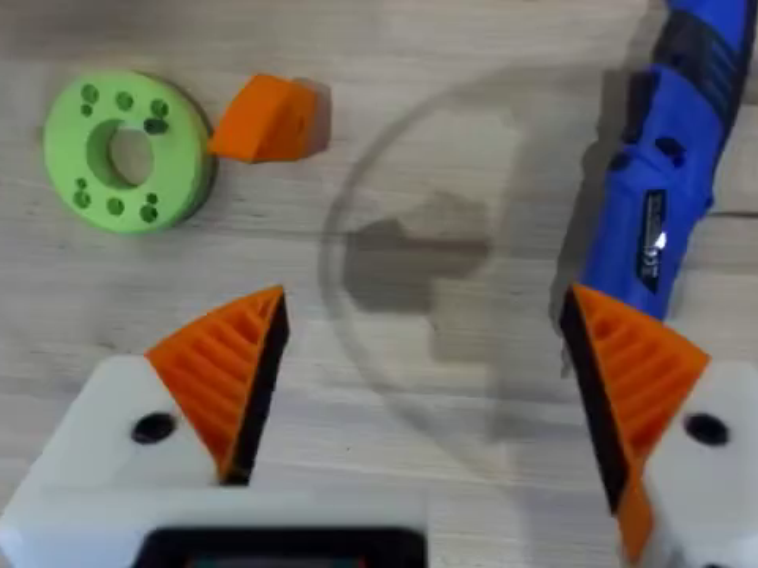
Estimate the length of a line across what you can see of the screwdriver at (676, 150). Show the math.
Physical size ≈ 4.7 cm
Opposite edges: (621, 136), (717, 162)
Size in the image = sqrt((717 - 621)^2 + (162 - 136)^2) = 99 px
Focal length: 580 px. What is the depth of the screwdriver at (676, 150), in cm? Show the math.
Distance = focal length * physical size / size in the image = 580 * 4.7 / 99 = 27.5 cm
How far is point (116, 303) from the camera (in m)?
0.355
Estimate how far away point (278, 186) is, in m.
0.334
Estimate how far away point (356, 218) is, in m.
0.335
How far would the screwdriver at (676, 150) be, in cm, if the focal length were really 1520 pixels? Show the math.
Distance = focal length * physical size / size in the image = 1520 * 4.7 / 99 = 72.2 cm
